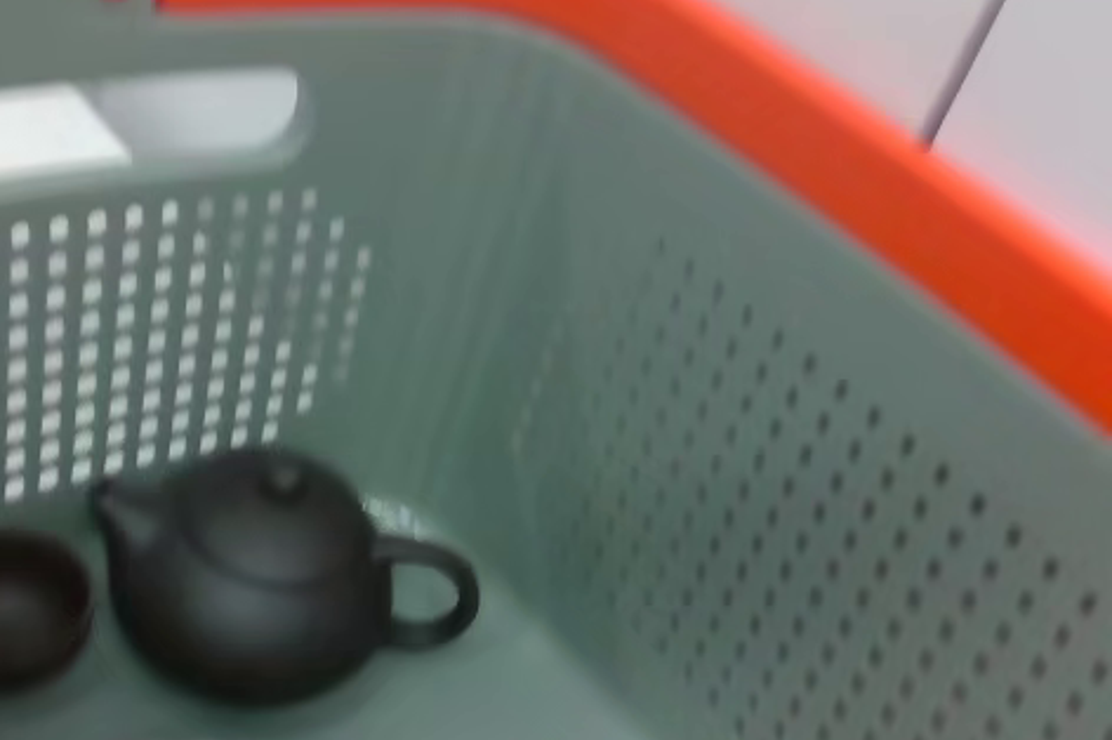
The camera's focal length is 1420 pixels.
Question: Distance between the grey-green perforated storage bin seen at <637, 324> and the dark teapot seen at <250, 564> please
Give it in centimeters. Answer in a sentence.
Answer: A straight line from the grey-green perforated storage bin seen at <637, 324> to the dark teapot seen at <250, 564> would be 11.8 cm long.

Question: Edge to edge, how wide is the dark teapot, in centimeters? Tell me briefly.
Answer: The breadth of the dark teapot is about 8.6 cm.

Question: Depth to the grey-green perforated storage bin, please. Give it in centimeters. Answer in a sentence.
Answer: Relative to the camera, the grey-green perforated storage bin sits at a depth of 37.0 cm.

